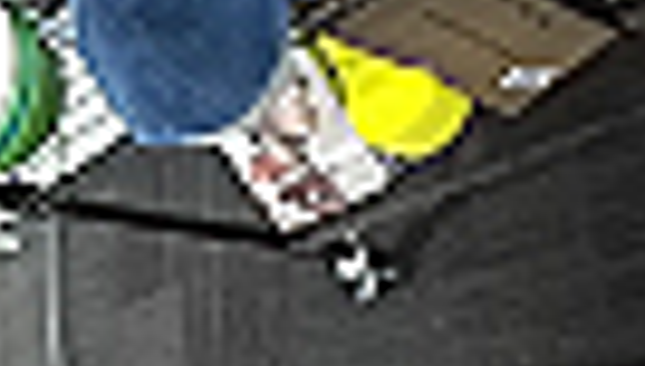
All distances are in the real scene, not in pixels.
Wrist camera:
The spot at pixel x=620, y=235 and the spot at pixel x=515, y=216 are 0.153 meters apart.
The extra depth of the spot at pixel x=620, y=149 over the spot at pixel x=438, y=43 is 0.264 meters.
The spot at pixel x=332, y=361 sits 1.326 meters from the camera.
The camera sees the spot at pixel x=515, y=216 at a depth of 1.128 meters.
